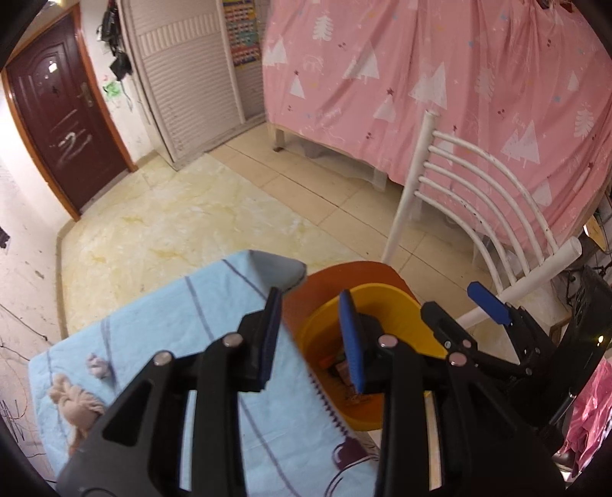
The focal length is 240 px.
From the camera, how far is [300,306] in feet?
1.952

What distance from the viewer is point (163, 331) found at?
0.746ft

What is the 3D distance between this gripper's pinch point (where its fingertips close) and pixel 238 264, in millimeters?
173

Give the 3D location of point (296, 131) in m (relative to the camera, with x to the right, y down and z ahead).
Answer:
(-0.087, -0.727, 1.441)

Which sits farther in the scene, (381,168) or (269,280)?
(381,168)

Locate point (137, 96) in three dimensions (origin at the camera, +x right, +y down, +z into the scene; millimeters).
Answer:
(-1364, -1147, 1218)

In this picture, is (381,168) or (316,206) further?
(316,206)

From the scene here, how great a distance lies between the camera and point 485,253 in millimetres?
347

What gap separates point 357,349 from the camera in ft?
0.253

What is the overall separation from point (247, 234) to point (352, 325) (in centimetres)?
123.8

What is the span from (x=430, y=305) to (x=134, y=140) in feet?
8.495

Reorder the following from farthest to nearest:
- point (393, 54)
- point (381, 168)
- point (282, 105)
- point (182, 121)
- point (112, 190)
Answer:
point (112, 190)
point (182, 121)
point (282, 105)
point (381, 168)
point (393, 54)

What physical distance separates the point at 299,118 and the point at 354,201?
0.631m

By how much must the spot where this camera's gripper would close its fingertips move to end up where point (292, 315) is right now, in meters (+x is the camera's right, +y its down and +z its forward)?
(-0.045, 0.154, 0.449)

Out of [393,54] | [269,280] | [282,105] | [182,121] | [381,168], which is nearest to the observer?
[269,280]

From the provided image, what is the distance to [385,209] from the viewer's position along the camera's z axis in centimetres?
134.0

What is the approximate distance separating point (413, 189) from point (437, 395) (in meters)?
0.465

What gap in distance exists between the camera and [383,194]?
55.71 inches

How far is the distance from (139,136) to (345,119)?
199.1cm

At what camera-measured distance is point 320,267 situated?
3.724 ft

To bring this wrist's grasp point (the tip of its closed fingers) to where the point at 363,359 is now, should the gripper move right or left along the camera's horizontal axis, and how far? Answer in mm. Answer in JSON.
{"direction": "right", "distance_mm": 19}

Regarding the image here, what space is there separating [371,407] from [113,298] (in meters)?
1.484

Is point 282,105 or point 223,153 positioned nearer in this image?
point 282,105

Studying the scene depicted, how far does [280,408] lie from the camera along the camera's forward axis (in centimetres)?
18.3

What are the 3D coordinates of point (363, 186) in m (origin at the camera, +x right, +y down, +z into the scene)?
(0.346, -0.353, 1.459)

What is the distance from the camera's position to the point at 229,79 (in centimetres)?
155.7

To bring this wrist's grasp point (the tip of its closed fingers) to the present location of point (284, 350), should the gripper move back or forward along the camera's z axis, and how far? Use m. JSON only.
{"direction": "forward", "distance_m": 0.090}
